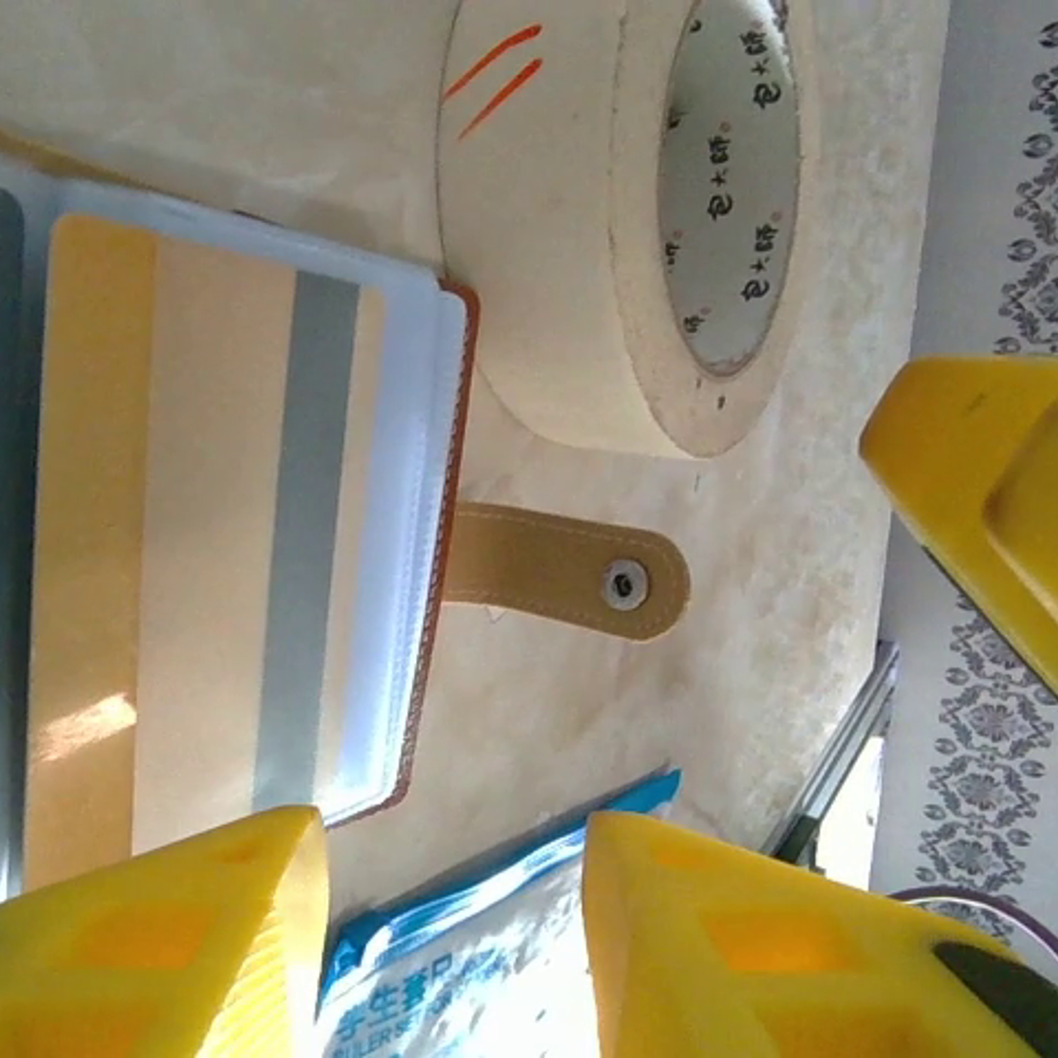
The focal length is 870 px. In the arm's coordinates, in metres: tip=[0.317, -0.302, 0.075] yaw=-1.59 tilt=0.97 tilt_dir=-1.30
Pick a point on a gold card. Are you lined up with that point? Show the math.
Gold card: at (199, 532)
Where the gripper would land if lowered vertically: (179, 738)
Gap right in the image ≈ 0.004 m
Gap up in the image ≈ 0.029 m
Image right, in the arm's axes = (cos(yaw), sin(yaw)) = (cos(-1.59), sin(-1.59)) = (-0.019, -1.000)
Image up, in the arm's axes = (-sin(yaw), cos(yaw)) = (1.000, -0.019)
Move = gap right × image right + gap up × image up = 0.004 × (-0.019, -1.000) + 0.029 × (1.000, -0.019) = (0.029, -0.005) m
Target = tip + move = (0.317, -0.302) + (0.029, -0.005) = (0.346, -0.307) m
Length of the move = √(0.029² + (-0.005)²) = 0.029 m
Lined up (within 0.02 m)? 0.029 ≥ 0.02, so no
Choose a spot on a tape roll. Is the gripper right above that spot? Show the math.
Tape roll: at (642, 223)
Where the gripper would land if lowered vertically: (179, 738)
Gap right in the image ≈ 0.081 m
Gap up in the image ≈ 0.075 m
Image right, in the arm's axes = (cos(yaw), sin(yaw)) = (cos(-1.59), sin(-1.59)) = (-0.019, -1.000)
Image up, in the arm's axes = (-sin(yaw), cos(yaw)) = (1.000, -0.019)
Move = gap right × image right + gap up × image up = 0.081 × (-0.019, -1.000) + 0.075 × (1.000, -0.019) = (0.073, -0.082) m
Target = tip + move = (0.317, -0.302) + (0.073, -0.082) = (0.390, -0.384) m
Length of the move = √(0.073² + (-0.082)²) = 0.110 m
Lined up (within 0.02 m)? 0.110 ≥ 0.02, so no
